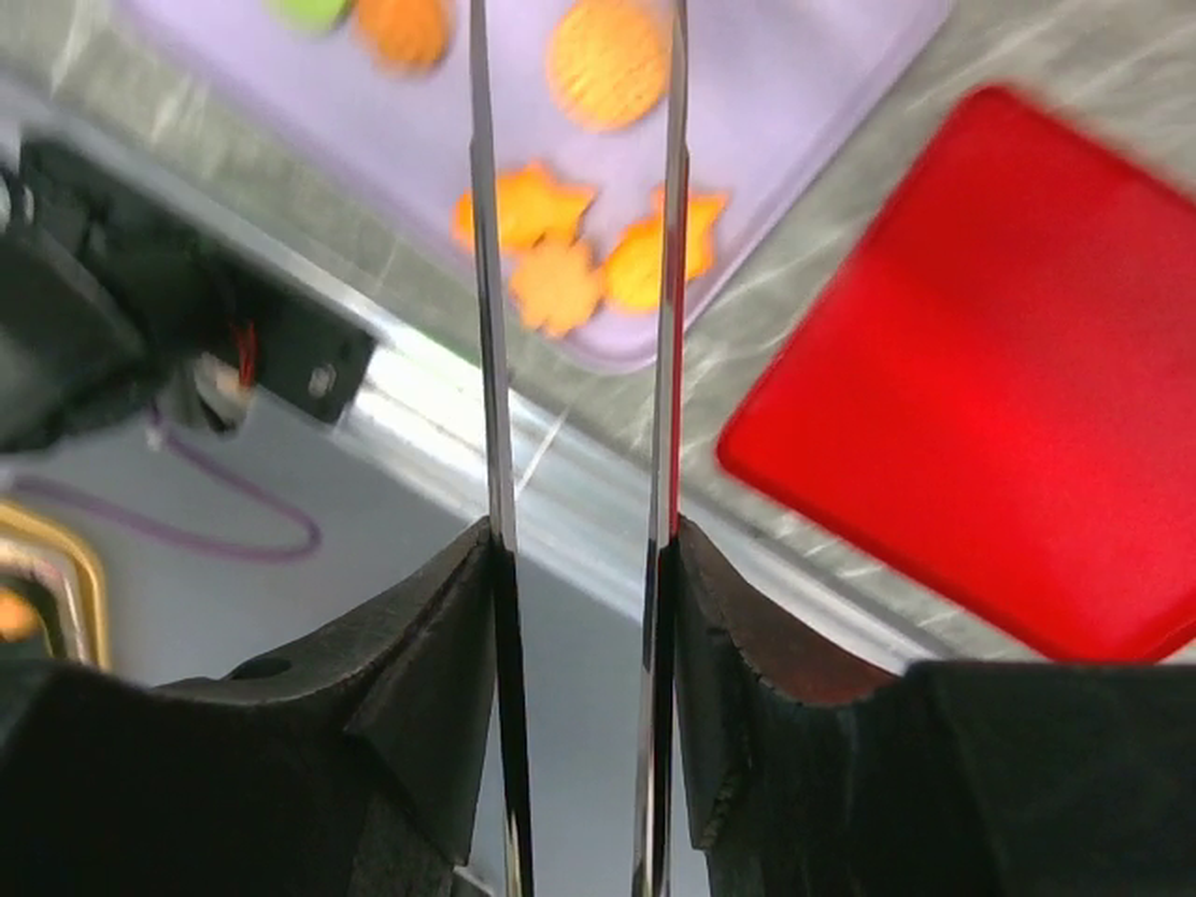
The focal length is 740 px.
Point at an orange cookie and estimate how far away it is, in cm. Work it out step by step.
Position in the image: (608, 47)
Edge pixels: (546, 65), (668, 65)
Size in pixels = 668 − 546 = 122 px
Physical size ≈ 4.8 cm
Distance from the camera = focal length × physical size ÷ size in pixels = 740 × 4.8 ÷ 122 = 29.1 cm
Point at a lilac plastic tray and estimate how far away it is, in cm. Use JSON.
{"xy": [787, 73], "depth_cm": 28.1}
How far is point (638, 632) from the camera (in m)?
0.44
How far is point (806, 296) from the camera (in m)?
0.32
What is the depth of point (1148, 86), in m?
0.26
